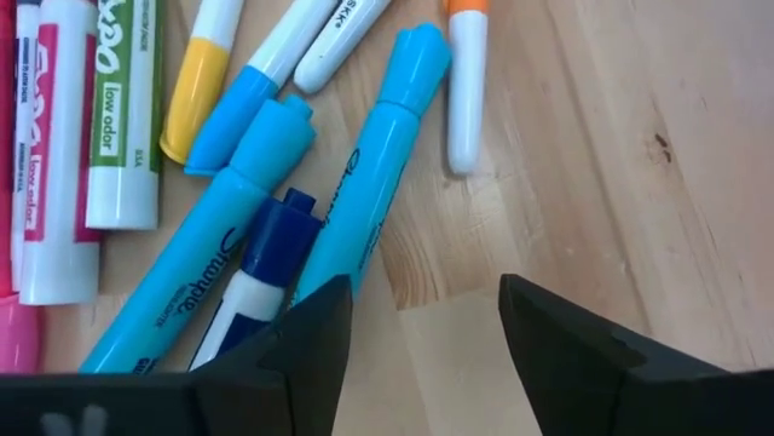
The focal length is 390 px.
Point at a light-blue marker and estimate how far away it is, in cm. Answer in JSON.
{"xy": [347, 240], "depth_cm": 11.2}
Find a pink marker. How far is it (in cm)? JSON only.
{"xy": [61, 270], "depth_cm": 11.0}
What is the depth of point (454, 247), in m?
0.13
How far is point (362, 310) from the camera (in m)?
0.13
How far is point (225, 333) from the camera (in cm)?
11.2
